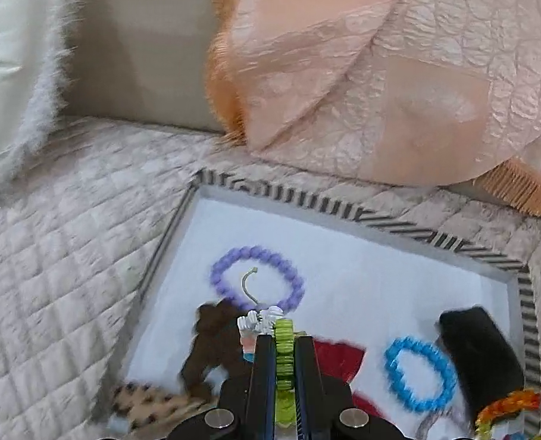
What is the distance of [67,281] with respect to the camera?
0.938 ft

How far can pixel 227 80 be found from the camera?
31.8 centimetres

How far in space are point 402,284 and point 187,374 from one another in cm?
19.6

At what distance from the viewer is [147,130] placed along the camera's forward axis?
433 mm

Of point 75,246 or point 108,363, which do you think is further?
point 75,246

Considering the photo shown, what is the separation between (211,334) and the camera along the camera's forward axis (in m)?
0.245

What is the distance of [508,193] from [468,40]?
0.178 metres

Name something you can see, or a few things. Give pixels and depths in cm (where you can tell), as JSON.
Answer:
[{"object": "green-beaded bracelet", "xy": [285, 348]}, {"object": "leopard-print bow", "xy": [150, 402], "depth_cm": 20.7}]

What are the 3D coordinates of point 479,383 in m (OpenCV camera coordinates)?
(0.164, 0.124, 0.233)

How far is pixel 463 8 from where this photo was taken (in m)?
0.258

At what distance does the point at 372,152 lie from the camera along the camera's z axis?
35.7 cm

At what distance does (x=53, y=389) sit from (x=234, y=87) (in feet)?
0.999

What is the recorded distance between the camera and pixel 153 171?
1.222 ft

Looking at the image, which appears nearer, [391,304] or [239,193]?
[391,304]

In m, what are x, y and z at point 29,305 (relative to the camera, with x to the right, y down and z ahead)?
(-0.212, 0.068, 0.266)

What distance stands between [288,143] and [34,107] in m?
0.261

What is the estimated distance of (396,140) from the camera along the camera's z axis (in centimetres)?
34.4
